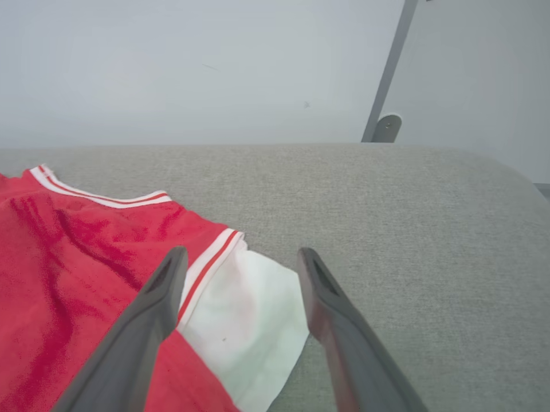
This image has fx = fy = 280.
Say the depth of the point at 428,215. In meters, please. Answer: 0.273 meters
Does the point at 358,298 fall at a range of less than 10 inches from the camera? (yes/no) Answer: yes
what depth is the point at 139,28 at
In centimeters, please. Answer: 35.8 centimeters
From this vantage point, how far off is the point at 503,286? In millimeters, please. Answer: 231 millimeters
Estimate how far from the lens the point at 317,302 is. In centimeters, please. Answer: 8.7 centimeters
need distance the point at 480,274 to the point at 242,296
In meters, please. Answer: 0.184 meters
